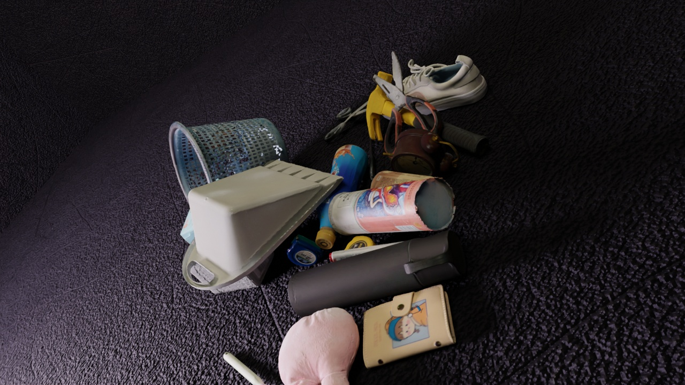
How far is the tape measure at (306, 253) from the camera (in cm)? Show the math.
Edges: (291, 242), (321, 258)
Real size parallel to the image plane ≈ 5.6 cm
Size in pixels = sqrt((321 - 291)^2 + (258 - 242)^2) = 34 px
Focal length ≈ 490 px
Depth = focal length * real size / size in pixels = 490 * 5.6 / 34 = 80.7 cm
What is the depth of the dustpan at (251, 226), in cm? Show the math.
Edges: (287, 162), (190, 285)
Real size parallel to the image plane ≈ 27.3 cm
Size in pixels = sqrt((287 - 190)^2 + (285 - 162)^2) = 157 px
Depth = focal length * real size / size in pixels = 490 * 27.3 / 157 = 85.2 cm
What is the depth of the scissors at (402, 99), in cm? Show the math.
Edges: (391, 56), (437, 119)
Real size parallel to the image plane ≈ 14.0 cm
Size in pixels = sqrt((437 - 391)^2 + (119 - 56)^2) = 78 px
Depth = focal length * real size / size in pixels = 490 * 14.0 / 78 = 87.9 cm
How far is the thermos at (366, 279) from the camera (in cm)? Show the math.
Edges: (288, 298), (463, 254)
Real size parallel to the image plane ≈ 24.1 cm
Size in pixels = sqrt((463 - 288)^2 + (298 - 254)^2) = 180 px
Depth = focal length * real size / size in pixels = 490 * 24.1 / 180 = 65.6 cm
